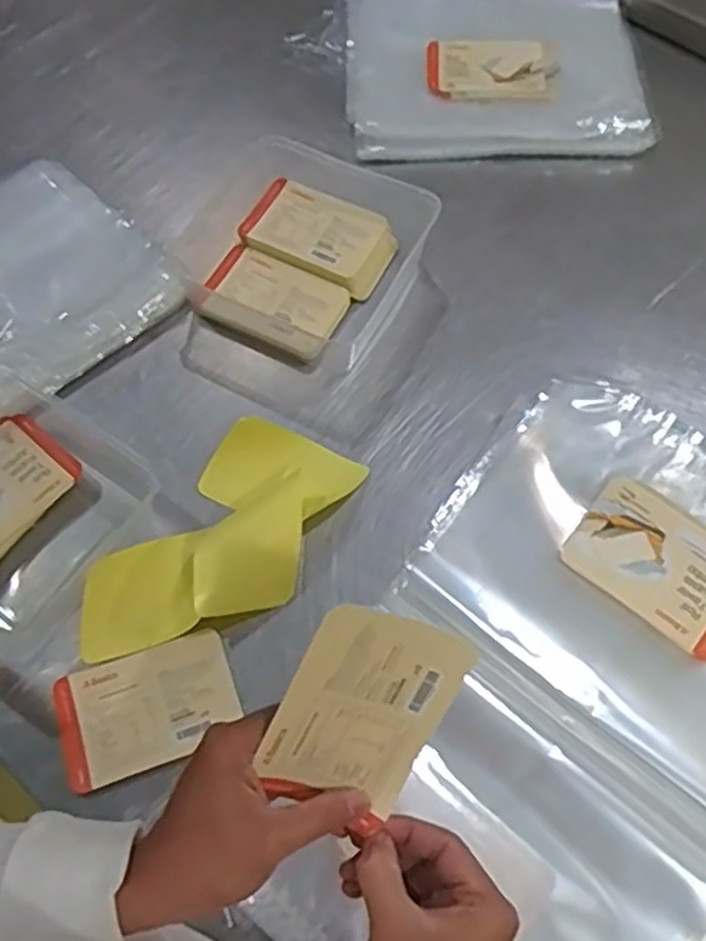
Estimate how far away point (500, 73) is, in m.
0.865
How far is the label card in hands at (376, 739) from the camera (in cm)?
40.0
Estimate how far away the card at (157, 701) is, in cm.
58.1
